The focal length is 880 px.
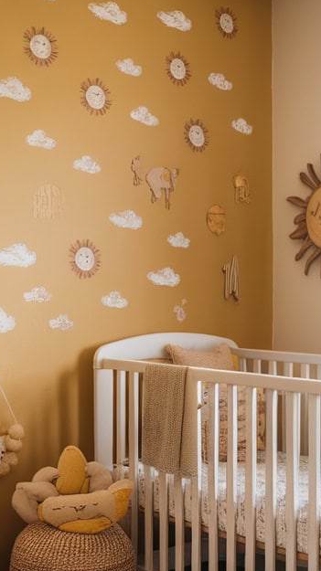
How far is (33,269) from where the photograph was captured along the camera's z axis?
316 centimetres

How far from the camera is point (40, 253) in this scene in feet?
10.4

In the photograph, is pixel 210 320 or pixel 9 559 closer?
pixel 9 559

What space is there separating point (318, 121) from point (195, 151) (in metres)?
0.53

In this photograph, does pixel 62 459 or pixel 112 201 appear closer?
pixel 62 459

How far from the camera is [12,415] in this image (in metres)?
3.11

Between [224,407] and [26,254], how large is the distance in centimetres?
91

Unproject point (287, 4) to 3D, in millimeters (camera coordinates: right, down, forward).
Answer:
(545, -1204, 3823)

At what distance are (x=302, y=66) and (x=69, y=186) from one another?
1192mm

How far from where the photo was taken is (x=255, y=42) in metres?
3.85

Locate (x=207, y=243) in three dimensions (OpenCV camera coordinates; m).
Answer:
(0.19, -0.17, 3.66)

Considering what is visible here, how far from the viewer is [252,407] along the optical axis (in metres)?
2.56

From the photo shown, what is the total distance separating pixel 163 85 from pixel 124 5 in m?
0.33

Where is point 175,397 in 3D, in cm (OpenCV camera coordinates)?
(5, 36, 279)

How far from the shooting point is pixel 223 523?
8.83 feet

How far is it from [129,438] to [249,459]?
740mm

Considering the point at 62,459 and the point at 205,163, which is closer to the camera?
the point at 62,459

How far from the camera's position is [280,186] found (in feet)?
12.6

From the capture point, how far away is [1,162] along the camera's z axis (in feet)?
10.1

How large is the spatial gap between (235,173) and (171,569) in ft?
5.44

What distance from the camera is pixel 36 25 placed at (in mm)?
3185
